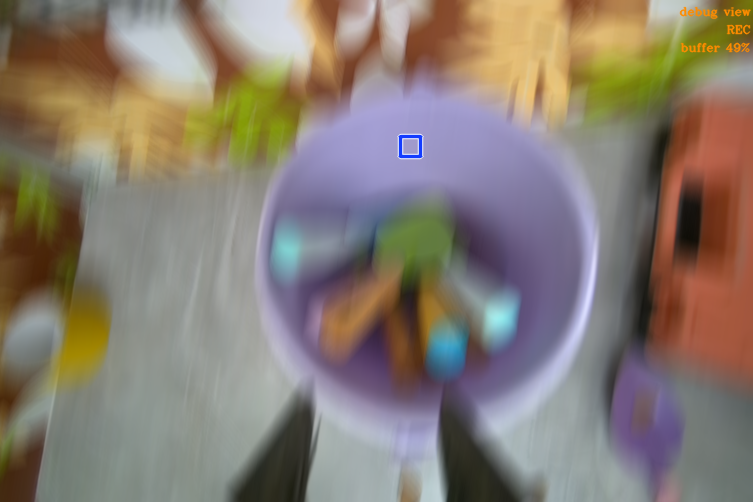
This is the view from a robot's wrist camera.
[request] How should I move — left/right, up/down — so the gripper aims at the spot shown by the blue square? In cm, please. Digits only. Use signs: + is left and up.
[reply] (-3.0, +5.5)
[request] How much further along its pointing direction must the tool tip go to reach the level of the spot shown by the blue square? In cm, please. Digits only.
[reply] 18.1
